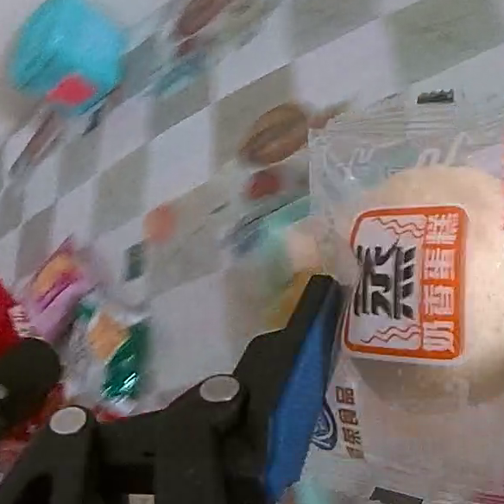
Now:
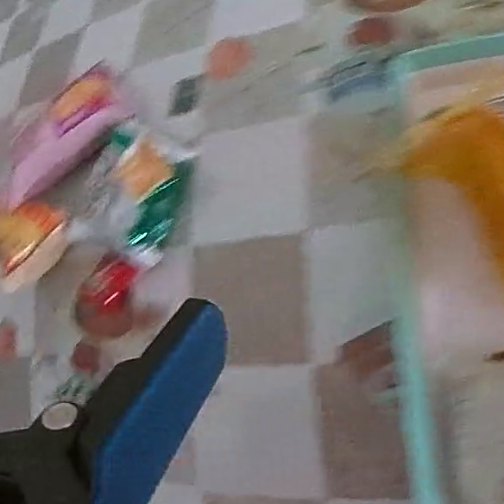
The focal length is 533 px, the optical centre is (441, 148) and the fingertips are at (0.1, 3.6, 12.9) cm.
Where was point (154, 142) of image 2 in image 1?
[110, 311]
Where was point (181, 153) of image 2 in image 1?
[132, 317]
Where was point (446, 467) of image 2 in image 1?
out of view
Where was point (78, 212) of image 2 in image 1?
[68, 372]
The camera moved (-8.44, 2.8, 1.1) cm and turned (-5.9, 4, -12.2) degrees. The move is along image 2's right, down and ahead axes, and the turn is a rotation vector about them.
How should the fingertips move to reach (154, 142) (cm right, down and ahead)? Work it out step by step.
Match in image 1: (110, 311)
Lens distortion: too large to triangulate
Depth ≈ 24.5 cm
Right of the camera ≈ -14.7 cm
Down from the camera ≈ -0.3 cm
Offset = (right, down, depth) - fingertips = (-14.7, -0.3, 24.5) - (0.1, 3.6, 12.9) = (-14.8, -3.9, 11.6) cm
Between the fingers? no
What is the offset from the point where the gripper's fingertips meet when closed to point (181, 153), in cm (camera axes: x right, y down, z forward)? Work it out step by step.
Match in image 1: (132, 317)
Lens distortion: too large to triangulate
Depth ≈ 24.4 cm
Right of the camera ≈ -13.0 cm
Down from the camera ≈ 0.3 cm
Offset = (right, down, depth) - fingertips = (-13.0, 0.3, 24.4) - (0.1, 3.6, 12.9) = (-13.1, -3.3, 11.5) cm
Between the fingers? no
